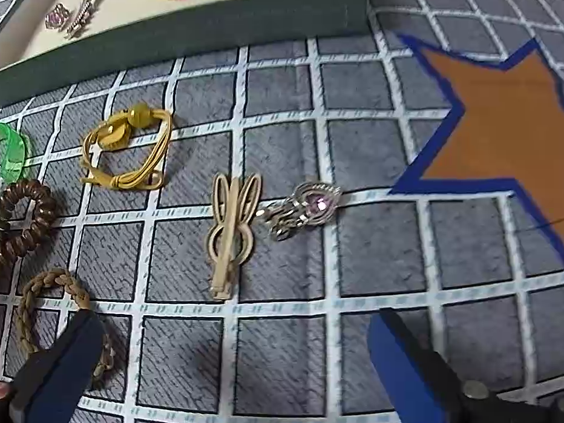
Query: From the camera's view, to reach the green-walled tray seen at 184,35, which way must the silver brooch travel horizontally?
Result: left
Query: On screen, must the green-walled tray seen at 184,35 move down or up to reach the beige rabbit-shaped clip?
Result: down
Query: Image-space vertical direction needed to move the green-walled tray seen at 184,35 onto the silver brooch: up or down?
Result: down
